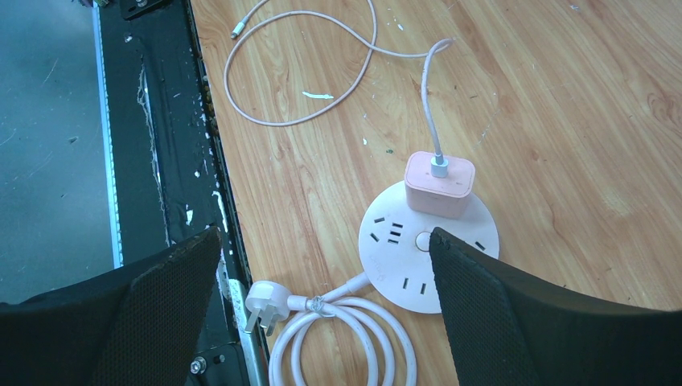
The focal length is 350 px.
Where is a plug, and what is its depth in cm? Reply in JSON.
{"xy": [439, 193], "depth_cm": 21.6}
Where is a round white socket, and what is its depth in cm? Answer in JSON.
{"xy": [396, 228], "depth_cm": 26.0}
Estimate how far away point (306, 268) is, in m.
0.299
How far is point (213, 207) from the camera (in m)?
0.339
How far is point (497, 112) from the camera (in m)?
0.295
